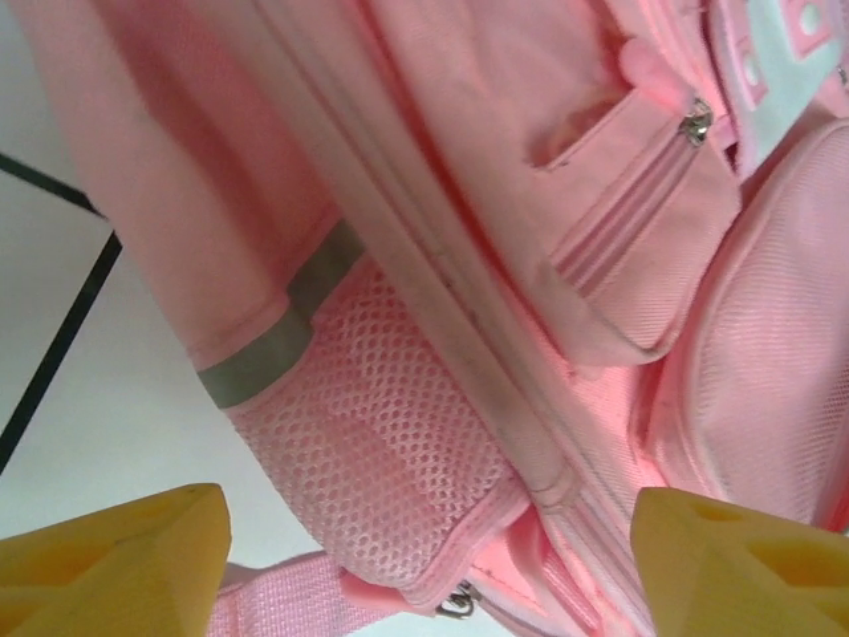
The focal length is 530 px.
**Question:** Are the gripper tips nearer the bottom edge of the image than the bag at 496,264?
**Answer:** yes

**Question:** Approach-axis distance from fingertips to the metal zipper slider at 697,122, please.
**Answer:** 11.0 centimetres

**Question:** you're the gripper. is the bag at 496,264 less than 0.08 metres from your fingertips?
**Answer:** yes

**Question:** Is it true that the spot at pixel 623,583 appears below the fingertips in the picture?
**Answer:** yes

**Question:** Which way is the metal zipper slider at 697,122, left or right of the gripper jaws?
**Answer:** right

